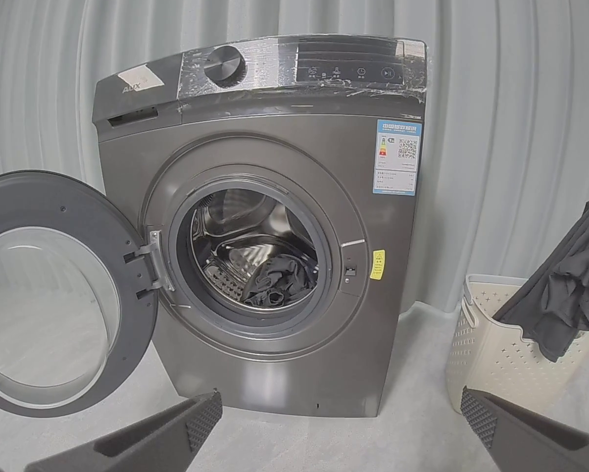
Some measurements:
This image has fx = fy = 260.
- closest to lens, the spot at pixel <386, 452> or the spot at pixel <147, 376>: spot at pixel <386, 452>
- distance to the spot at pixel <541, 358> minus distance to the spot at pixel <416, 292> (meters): -0.66
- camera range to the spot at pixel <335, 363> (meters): 0.51
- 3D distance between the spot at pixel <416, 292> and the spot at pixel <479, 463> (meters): 0.74
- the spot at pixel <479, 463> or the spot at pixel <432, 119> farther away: spot at pixel <432, 119>
